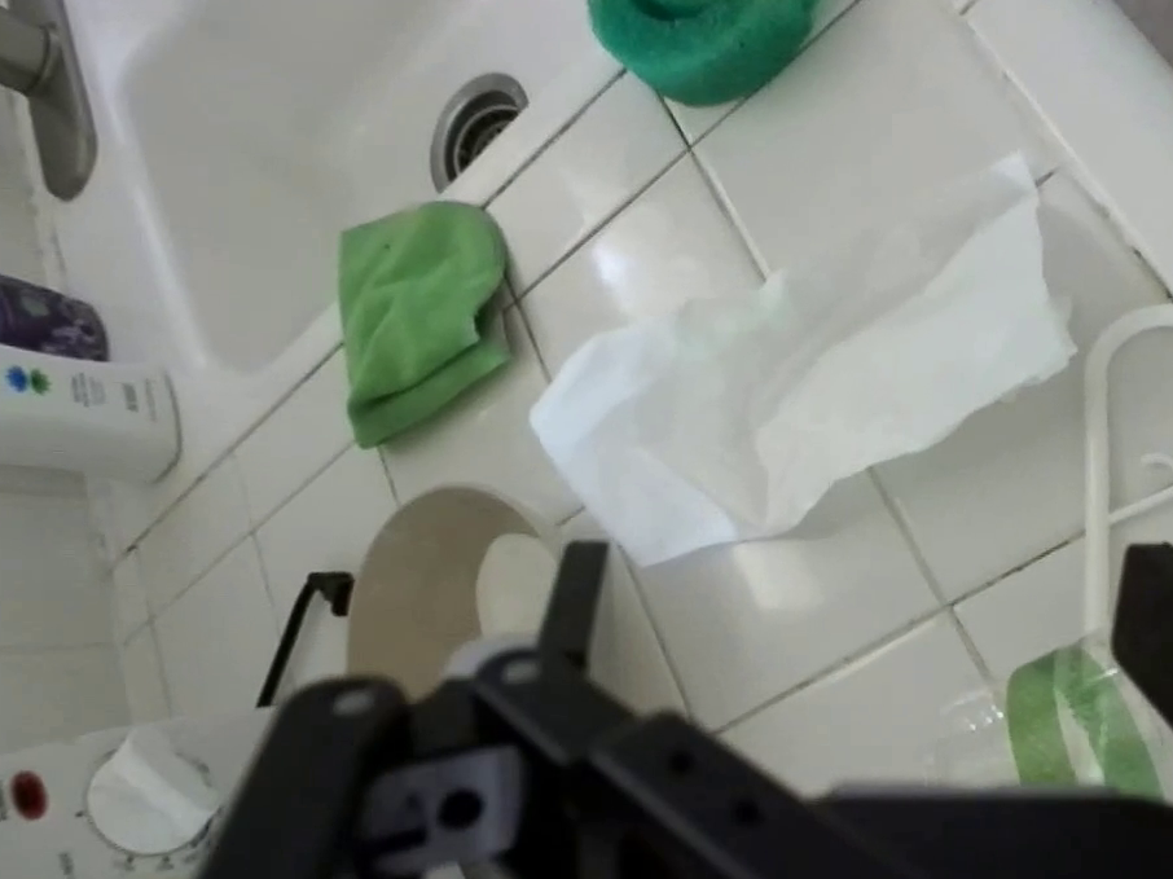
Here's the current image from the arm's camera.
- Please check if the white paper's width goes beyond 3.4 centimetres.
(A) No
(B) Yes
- B
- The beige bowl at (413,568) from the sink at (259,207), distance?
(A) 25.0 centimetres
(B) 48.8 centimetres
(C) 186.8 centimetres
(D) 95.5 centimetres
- B
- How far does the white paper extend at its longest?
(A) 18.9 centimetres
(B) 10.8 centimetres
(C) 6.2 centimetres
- A
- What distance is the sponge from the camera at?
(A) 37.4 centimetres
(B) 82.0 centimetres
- A
